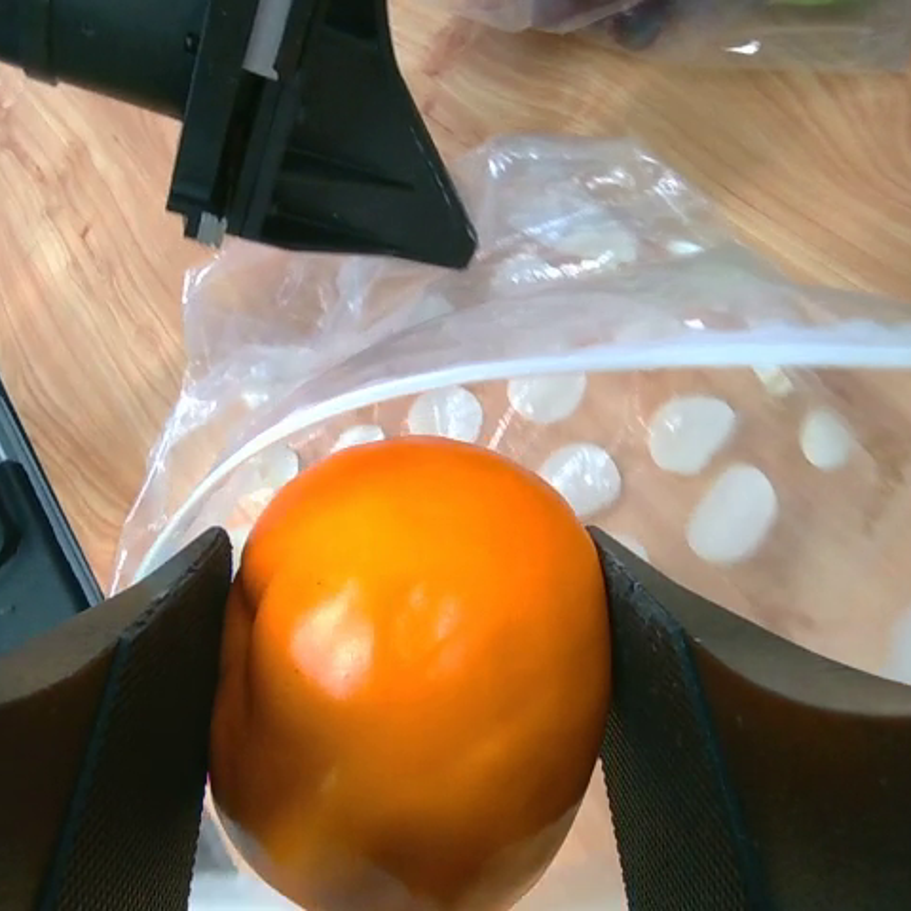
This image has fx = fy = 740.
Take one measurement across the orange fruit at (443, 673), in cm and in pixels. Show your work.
True span ≈ 6.2 cm
Opposite edges: (221, 673), (608, 673)
Apparent span = 608 − 221 = 387 px
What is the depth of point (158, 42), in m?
0.172
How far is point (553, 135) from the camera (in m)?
0.300
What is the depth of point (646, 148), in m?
0.282
